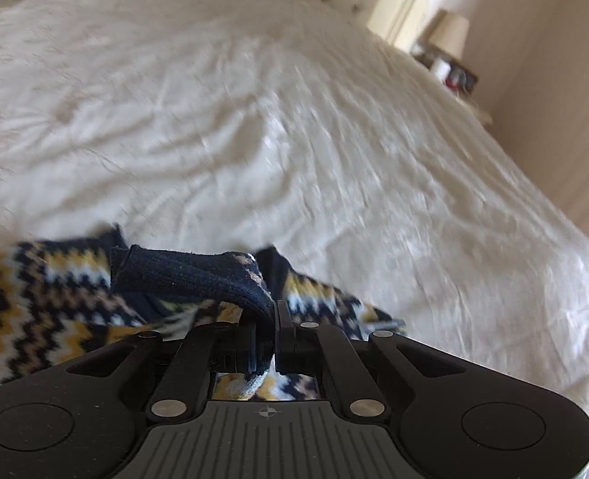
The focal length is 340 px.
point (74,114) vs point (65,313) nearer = point (65,313)
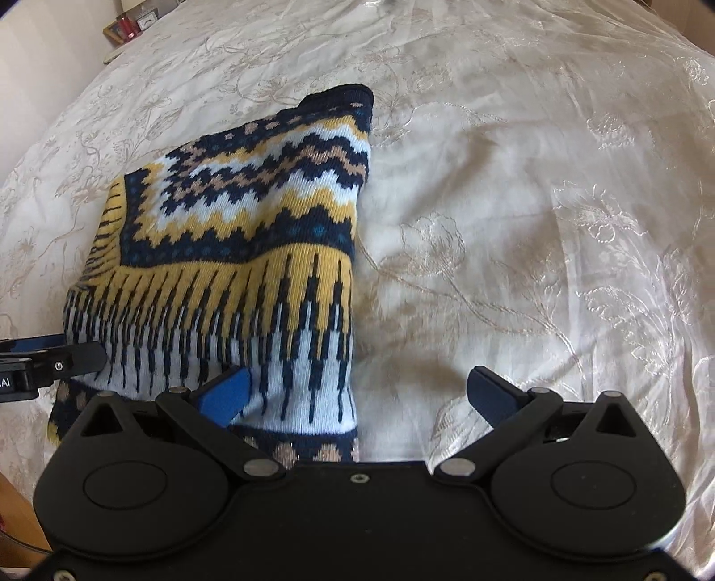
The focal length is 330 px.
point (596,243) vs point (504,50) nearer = point (596,243)
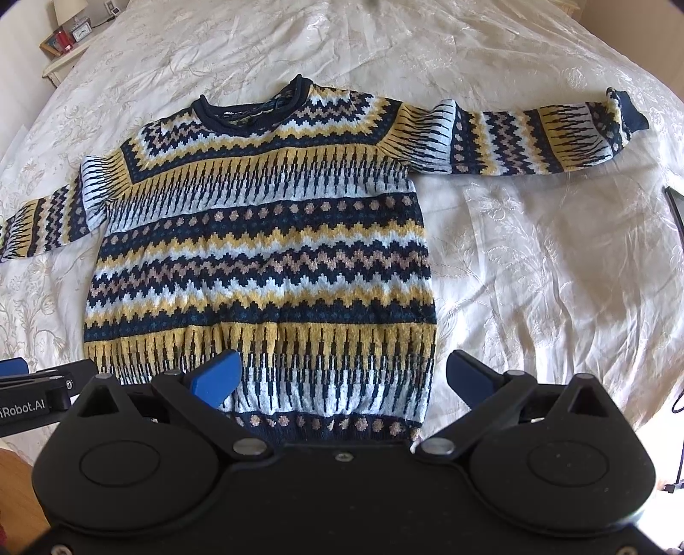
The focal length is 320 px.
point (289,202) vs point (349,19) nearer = point (289,202)
